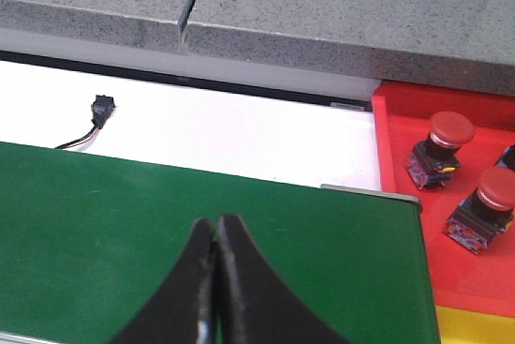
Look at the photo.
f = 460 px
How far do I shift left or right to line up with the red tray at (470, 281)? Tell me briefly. About 8.3 inches to the right, I think.
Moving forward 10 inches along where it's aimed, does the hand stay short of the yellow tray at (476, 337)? no
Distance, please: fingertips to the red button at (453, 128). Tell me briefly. Something like 14.1 inches.
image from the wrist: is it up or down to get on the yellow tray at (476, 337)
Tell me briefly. Down, in the image.
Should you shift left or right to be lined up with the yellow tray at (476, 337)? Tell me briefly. right
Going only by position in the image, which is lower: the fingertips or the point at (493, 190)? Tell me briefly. In the image, the fingertips appear lower than the point at (493, 190).
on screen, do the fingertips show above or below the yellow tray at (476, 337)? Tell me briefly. In the photo, the fingertips are above the yellow tray at (476, 337).
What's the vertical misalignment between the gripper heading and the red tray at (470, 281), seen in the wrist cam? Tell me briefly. A correction of 7.3 inches down.
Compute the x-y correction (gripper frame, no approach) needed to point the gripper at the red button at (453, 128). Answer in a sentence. Move the gripper 8.1 inches to the right and 2.9 inches down.
